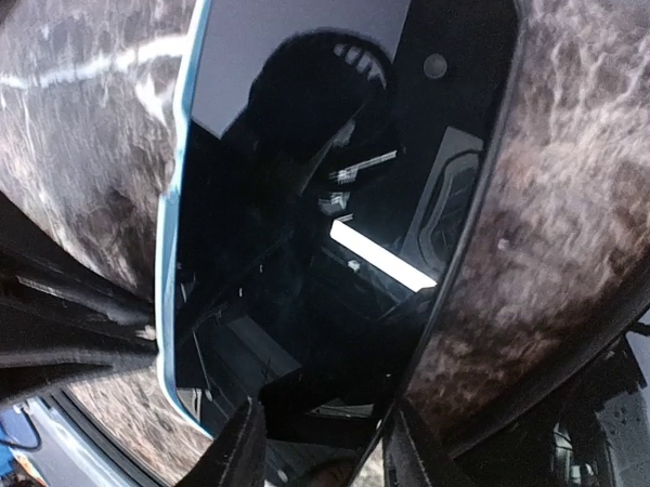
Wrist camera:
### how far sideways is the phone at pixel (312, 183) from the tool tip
The left/right gap between the gripper fingers and the phone at pixel (312, 183) measures 3mm to the left.

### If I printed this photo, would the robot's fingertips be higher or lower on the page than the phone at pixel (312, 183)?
In the photo, the robot's fingertips appear lower than the phone at pixel (312, 183).

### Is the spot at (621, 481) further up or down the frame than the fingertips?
In the frame, the spot at (621, 481) appears further down.

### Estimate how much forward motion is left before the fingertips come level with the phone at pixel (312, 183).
The approach-axis offset between the TCP and the phone at pixel (312, 183) is 19mm.

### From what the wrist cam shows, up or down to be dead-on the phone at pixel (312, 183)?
Judging by the wrist camera, the tool tip reaches alignment with the phone at pixel (312, 183) by moving up.

